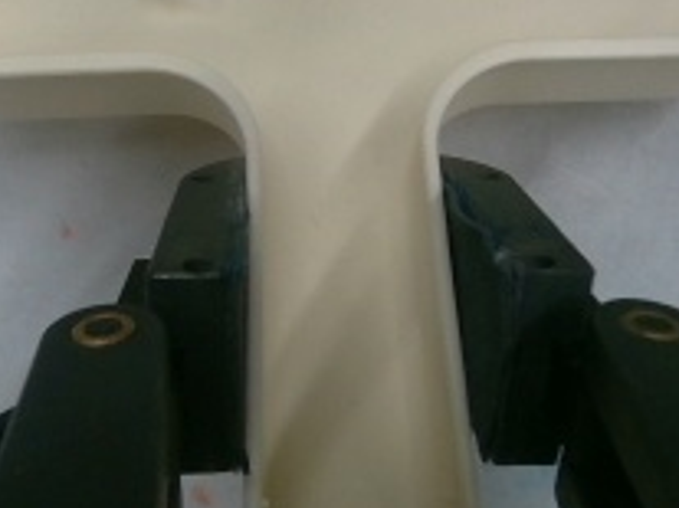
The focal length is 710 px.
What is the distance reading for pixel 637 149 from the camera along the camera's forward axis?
0.441ft

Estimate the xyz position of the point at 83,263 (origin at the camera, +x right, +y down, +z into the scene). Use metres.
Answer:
(-0.047, 0.002, 0.128)

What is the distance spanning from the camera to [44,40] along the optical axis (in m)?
0.11

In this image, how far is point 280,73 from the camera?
0.357 feet

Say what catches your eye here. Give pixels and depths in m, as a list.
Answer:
- pan (14, 80): 0.087 m
- handle (352, 365): 0.096 m

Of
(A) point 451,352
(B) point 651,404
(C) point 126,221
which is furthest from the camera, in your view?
(C) point 126,221

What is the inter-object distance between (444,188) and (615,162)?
0.184 ft

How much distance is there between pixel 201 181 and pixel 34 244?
1.99 inches

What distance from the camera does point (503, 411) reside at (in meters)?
0.08

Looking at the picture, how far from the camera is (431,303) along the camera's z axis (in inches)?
3.79

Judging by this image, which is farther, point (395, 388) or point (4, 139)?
point (4, 139)

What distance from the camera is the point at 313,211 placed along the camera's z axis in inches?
4.03

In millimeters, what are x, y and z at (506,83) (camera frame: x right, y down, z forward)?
(22, -23, 97)

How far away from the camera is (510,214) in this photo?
3.36 inches

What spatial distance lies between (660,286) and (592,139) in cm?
3.0

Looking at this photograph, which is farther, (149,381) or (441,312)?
(441,312)

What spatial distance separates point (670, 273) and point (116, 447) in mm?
109

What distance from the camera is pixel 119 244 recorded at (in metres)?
0.13
